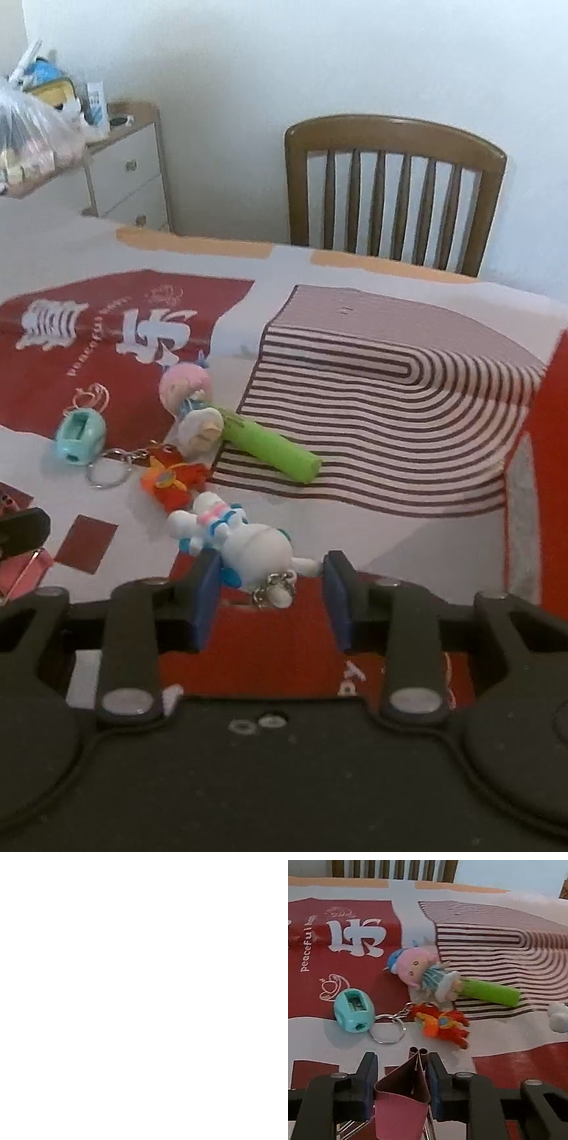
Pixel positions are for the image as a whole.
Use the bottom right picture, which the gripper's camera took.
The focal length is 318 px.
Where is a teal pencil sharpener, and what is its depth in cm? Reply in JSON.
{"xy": [353, 1009], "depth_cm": 24.6}
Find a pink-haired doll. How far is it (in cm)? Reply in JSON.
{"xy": [425, 973], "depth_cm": 27.8}
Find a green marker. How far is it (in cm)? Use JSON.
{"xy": [491, 992], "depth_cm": 28.0}
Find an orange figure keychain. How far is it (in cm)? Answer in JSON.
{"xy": [442, 1024], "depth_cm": 24.7}
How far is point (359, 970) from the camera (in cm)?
30.3
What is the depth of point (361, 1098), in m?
0.097
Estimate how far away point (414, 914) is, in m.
0.396
